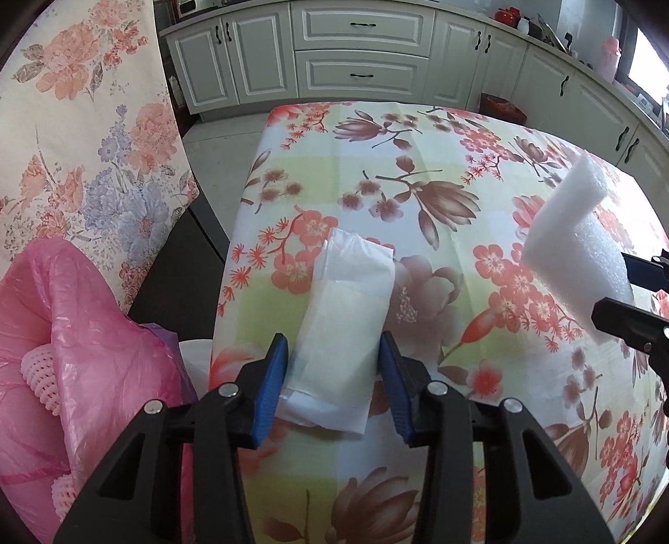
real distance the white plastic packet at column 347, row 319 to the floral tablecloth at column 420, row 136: 205 millimetres
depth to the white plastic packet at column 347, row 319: 113 millimetres
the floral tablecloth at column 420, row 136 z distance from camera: 223 millimetres
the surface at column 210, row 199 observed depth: 1053 millimetres
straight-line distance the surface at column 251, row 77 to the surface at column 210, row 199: 818 millimetres
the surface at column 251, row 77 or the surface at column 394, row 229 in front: the surface at column 394, row 229
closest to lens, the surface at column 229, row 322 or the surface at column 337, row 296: the surface at column 337, row 296
